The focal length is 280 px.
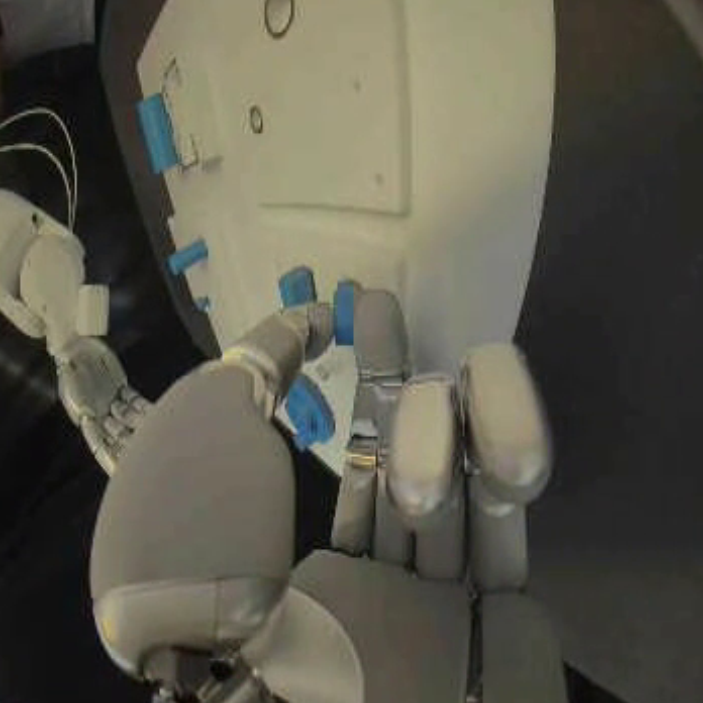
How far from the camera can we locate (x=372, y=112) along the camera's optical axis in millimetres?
93

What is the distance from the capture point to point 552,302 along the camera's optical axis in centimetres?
8.5

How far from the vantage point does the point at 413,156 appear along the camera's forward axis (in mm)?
97

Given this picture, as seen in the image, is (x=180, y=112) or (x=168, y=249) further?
(x=168, y=249)

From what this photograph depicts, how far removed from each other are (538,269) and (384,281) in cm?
6.9

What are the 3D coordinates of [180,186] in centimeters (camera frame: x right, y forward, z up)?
(-18.3, 24.7, 15.2)

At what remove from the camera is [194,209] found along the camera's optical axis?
240mm

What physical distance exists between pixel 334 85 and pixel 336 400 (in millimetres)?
178

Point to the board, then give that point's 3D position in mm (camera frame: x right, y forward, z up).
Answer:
(423,93), at (27, 83, 75)

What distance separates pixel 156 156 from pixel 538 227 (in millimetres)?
291

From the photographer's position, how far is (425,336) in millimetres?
132

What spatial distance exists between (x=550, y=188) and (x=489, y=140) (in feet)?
0.077

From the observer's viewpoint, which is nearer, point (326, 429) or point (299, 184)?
point (299, 184)

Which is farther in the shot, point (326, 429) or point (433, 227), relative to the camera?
point (326, 429)

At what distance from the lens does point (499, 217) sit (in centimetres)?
8.7

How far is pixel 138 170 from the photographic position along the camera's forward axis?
13.30 inches

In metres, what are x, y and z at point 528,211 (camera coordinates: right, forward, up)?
(0.060, 0.079, 0.039)

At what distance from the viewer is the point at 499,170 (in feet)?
0.262
